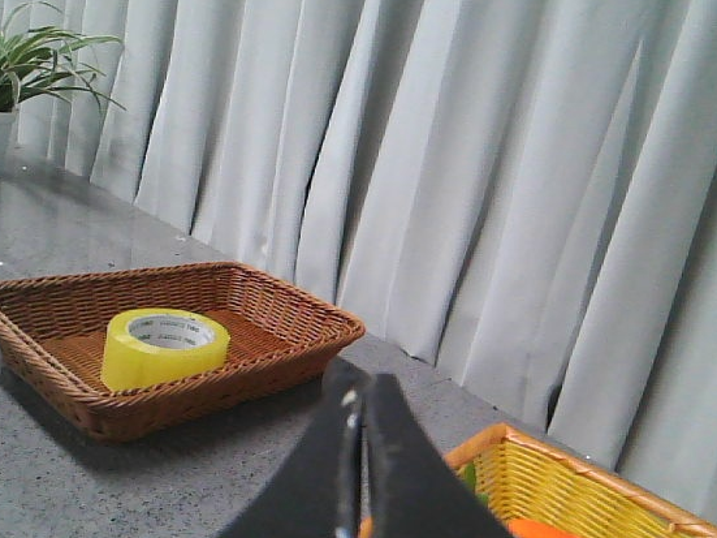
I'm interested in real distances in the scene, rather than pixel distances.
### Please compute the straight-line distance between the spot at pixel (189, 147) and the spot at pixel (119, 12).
about 35 cm

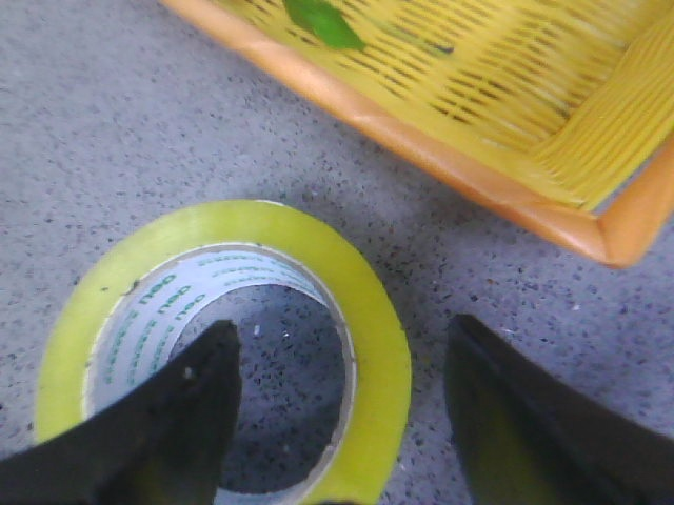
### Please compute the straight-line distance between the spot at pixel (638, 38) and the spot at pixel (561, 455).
about 21 cm

